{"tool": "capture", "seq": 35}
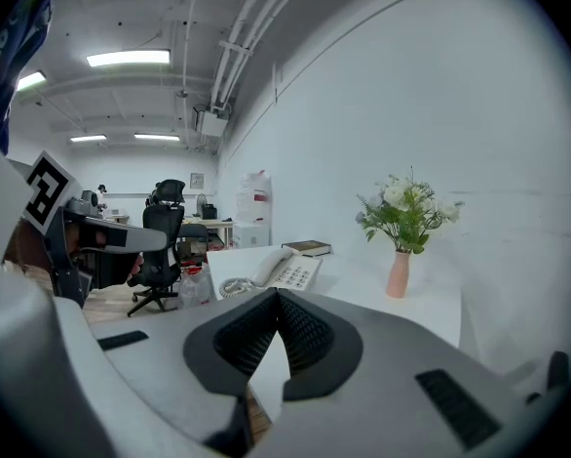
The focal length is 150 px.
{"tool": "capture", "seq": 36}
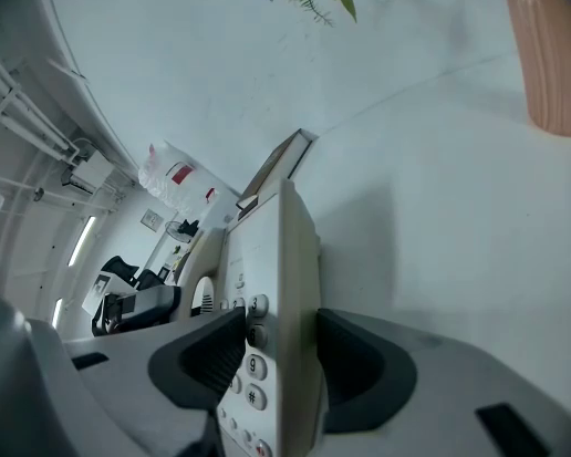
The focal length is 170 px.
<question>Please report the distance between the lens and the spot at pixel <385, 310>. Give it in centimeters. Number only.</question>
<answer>9.3</answer>
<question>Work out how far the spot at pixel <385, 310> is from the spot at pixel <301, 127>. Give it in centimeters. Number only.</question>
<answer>42.8</answer>
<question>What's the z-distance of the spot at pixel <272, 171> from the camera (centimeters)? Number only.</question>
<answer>34.9</answer>
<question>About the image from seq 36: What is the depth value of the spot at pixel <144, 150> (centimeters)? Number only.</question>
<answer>115.9</answer>
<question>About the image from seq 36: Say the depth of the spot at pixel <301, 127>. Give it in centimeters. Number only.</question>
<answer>38.8</answer>
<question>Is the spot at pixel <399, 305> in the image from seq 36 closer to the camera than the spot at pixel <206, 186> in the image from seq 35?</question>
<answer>Yes.</answer>
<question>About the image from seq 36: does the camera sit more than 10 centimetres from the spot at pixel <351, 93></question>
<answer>Yes.</answer>
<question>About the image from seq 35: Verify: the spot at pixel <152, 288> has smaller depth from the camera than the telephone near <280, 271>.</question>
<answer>No.</answer>
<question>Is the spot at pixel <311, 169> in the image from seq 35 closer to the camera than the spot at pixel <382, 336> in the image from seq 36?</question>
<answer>No.</answer>
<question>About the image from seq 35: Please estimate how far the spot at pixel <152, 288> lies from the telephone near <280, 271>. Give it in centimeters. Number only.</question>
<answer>157.3</answer>
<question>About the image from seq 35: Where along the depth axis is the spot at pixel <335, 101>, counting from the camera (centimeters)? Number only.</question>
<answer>67.0</answer>
